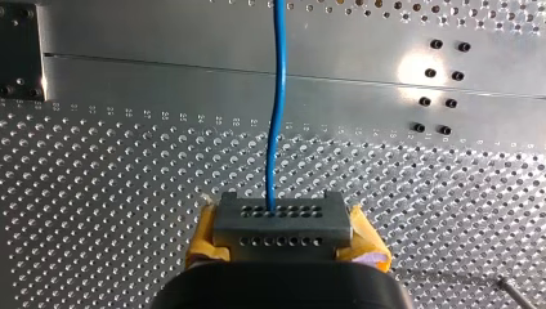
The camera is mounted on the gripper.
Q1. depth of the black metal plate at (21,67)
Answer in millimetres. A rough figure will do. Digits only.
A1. 415

